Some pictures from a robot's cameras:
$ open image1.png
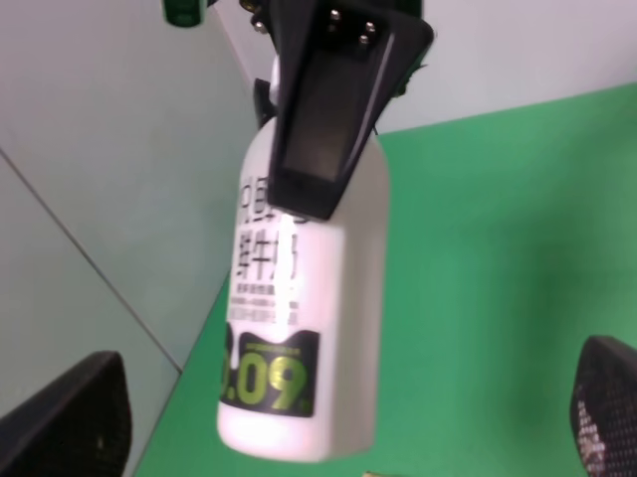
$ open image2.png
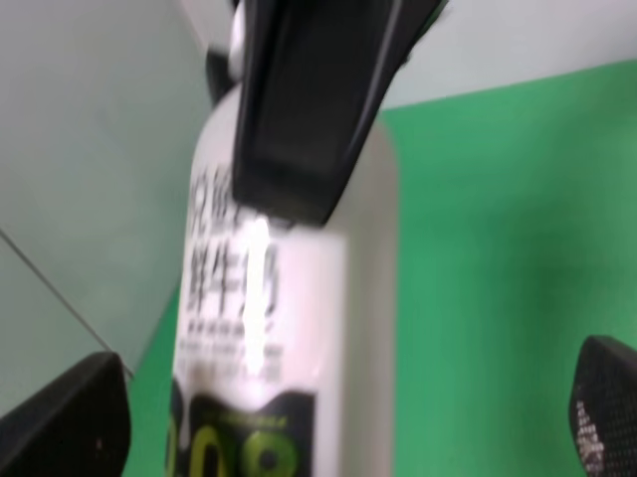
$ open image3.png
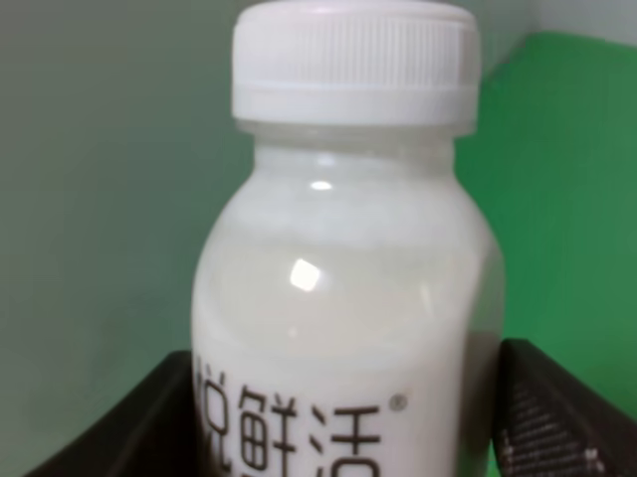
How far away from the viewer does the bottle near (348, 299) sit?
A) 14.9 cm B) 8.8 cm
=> B) 8.8 cm
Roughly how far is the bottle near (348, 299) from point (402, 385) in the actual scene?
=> 1.5 cm
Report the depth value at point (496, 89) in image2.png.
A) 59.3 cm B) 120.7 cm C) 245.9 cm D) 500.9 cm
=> A) 59.3 cm
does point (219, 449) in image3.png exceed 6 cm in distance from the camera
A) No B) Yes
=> B) Yes
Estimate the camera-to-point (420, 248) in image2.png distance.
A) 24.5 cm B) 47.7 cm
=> B) 47.7 cm
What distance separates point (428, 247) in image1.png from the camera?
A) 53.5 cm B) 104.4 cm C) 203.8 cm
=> A) 53.5 cm
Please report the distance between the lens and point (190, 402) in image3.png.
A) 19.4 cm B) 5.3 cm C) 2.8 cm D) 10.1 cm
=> D) 10.1 cm
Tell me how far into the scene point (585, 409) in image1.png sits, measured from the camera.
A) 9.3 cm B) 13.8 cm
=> A) 9.3 cm
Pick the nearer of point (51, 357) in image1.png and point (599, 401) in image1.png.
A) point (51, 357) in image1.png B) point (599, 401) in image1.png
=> B) point (599, 401) in image1.png
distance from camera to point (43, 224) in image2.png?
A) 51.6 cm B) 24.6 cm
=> A) 51.6 cm
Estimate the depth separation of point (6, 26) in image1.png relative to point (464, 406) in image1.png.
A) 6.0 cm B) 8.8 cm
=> B) 8.8 cm
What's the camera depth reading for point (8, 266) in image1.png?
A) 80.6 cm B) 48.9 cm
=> B) 48.9 cm
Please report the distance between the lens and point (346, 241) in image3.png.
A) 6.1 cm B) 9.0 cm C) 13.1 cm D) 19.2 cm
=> B) 9.0 cm
